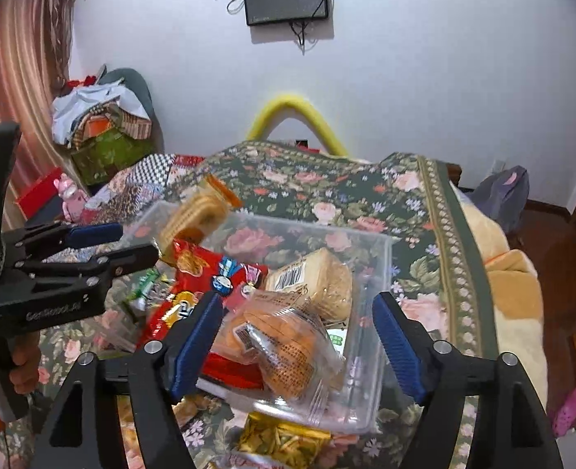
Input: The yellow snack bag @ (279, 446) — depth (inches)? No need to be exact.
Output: 5 in
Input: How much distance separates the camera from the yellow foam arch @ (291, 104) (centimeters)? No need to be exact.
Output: 119 cm
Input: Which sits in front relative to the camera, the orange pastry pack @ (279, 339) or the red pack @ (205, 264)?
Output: the orange pastry pack
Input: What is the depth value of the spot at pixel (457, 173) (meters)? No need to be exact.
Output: 0.61 m
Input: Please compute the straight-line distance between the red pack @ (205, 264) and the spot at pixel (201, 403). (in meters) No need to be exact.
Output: 0.12 m
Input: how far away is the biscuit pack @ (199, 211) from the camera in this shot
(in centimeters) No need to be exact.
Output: 21 cm
